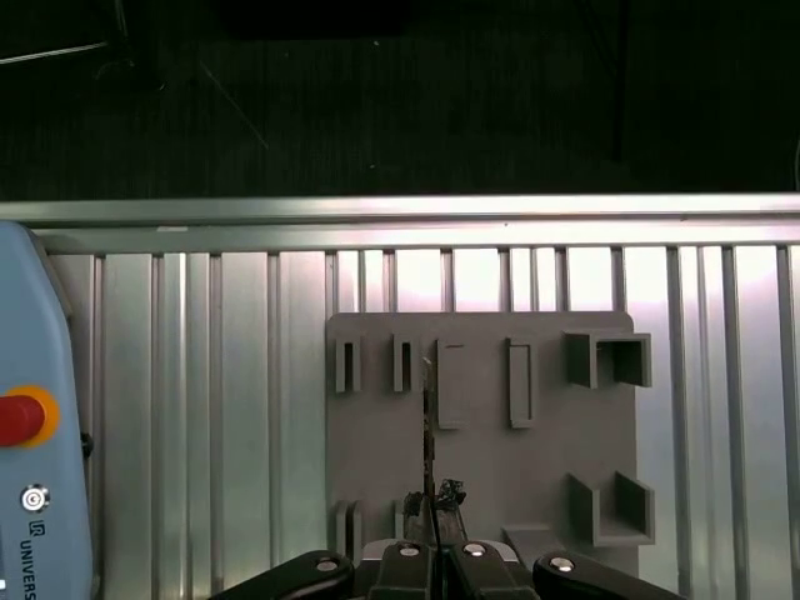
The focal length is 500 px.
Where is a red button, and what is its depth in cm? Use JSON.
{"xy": [23, 415], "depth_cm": 27.9}
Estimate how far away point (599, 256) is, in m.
0.345
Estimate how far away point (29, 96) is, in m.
1.154
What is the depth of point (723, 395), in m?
0.340
